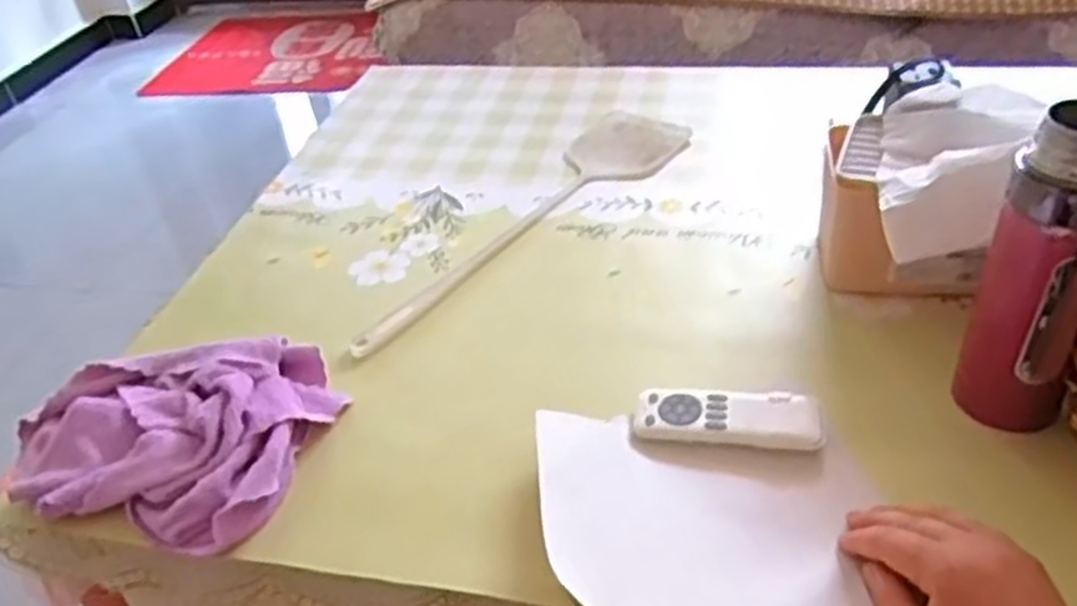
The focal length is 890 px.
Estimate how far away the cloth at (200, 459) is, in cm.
65.5
